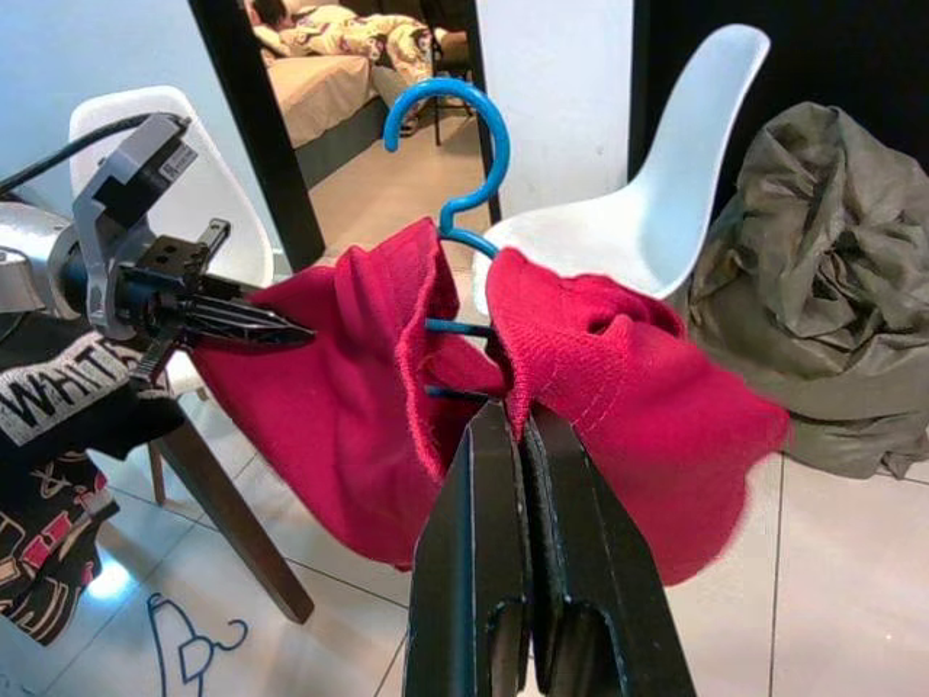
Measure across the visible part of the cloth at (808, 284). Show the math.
True size ≈ 65.1 cm
Endpoints: (808, 103), (808, 463)
Size in pixels = 463 - 103 = 360 px
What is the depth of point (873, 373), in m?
0.928
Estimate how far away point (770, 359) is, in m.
1.043
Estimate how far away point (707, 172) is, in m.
0.852
